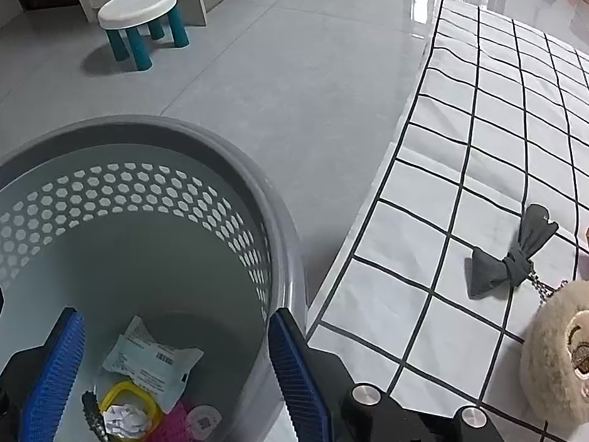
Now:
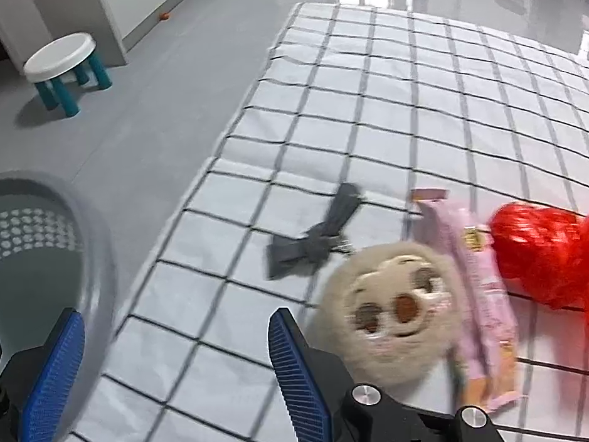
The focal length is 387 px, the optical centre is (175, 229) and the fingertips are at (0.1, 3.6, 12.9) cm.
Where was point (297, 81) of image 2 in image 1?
[465, 80]
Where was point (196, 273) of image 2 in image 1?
[399, 279]
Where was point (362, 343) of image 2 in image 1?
[577, 382]
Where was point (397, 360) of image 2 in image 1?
out of view
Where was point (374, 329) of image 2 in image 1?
[587, 370]
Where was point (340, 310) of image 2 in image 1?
[564, 347]
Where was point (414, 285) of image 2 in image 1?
out of view
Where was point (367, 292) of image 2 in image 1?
[582, 330]
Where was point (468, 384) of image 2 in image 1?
out of view
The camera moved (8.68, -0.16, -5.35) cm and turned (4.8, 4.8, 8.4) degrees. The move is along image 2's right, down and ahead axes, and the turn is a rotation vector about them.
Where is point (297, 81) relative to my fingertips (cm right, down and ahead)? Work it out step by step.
Same point in image 1: (465, 80)
Lens distortion: too large to triangulate
Depth ≈ 31.0 cm
Right of the camera ≈ 10.7 cm
Down from the camera ≈ -12.9 cm
Offset = (right, down, depth) − fingertips = (10.7, -12.9, 31.0) − (0.1, 3.6, 12.9) = (10.6, -16.5, 18.1) cm
Between the fingers? no
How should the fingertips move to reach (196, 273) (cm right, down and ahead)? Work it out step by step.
Same point in image 1: (399, 279)
Lens distortion: too large to triangulate
Depth ≈ 22.6 cm
Right of the camera = (x − centre x) × depth / focal length = (196 − 175) × 22.6 / 387 = 1.2 cm
Down from the camera = (y − centre y) × depth / focal length = (273 − 229) × 22.6 / 387 = 2.6 cm
Offset = (right, down, depth) − fingertips = (1.2, 2.6, 22.6) − (0.1, 3.6, 12.9) = (1.1, -1.0, 9.7) cm
Between the fingers? no
